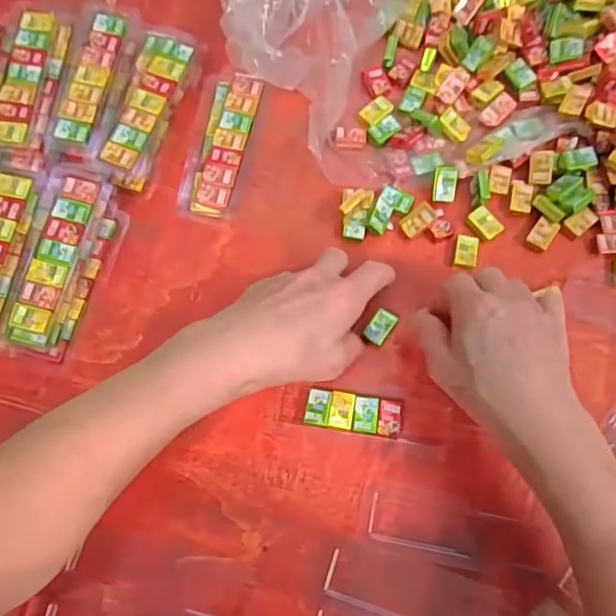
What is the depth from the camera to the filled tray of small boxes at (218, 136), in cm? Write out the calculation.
Opposite edges: (246, 74), (199, 216)
Physical size across the line of sight ≈ 12.0 cm
Size in pixels = sqrt((246 - 199)^2 + (216 - 74)^2) = 150 px
Focal length ≈ 560 px
Depth = focal length * physical size / size in pixels = 560 * 12.0 / 150 = 44.8 cm
